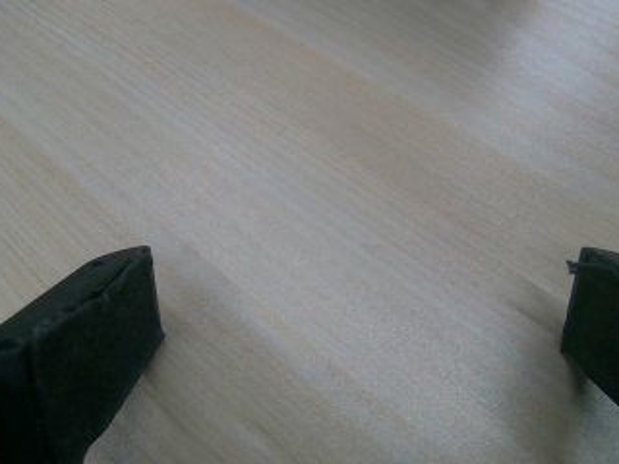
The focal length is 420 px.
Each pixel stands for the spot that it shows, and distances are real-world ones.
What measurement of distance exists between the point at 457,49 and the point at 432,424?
11.7 centimetres

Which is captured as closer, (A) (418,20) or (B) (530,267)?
(B) (530,267)

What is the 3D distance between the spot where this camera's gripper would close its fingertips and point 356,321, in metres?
0.019

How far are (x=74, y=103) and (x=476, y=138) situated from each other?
0.123 m

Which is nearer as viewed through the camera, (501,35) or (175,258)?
(175,258)

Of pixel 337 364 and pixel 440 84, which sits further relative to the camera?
pixel 440 84

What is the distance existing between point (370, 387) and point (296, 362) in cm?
1.7

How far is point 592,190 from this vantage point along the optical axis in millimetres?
114

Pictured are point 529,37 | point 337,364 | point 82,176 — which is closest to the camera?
point 337,364

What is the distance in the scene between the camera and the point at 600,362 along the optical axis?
0.073 metres

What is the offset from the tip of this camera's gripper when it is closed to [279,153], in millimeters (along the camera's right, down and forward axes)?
(-21, -29, 10)

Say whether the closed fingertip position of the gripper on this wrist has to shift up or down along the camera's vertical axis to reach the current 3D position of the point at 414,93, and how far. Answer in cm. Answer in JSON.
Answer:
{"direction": "up", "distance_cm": 5.0}

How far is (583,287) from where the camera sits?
75mm

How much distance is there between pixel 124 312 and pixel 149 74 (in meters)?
0.093

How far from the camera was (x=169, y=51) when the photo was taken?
5.57 inches

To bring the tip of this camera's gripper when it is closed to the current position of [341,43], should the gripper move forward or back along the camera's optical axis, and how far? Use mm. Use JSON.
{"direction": "forward", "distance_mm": 30}

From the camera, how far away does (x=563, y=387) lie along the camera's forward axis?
9.2cm

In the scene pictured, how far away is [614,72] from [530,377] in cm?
10.7

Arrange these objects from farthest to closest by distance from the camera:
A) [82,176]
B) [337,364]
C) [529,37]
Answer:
1. [529,37]
2. [82,176]
3. [337,364]

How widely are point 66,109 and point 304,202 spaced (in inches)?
3.17

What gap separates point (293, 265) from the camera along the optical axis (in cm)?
10.6

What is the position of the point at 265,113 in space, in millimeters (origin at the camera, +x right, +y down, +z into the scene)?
(-13, -36, 128)

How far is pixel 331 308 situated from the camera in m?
0.101

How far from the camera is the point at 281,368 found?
0.312 ft

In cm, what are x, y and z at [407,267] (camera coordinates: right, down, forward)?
(2.5, 0.9, 10.5)

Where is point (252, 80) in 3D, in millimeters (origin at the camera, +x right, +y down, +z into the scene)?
(-18, -49, 135)

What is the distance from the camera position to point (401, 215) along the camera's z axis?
0.112m
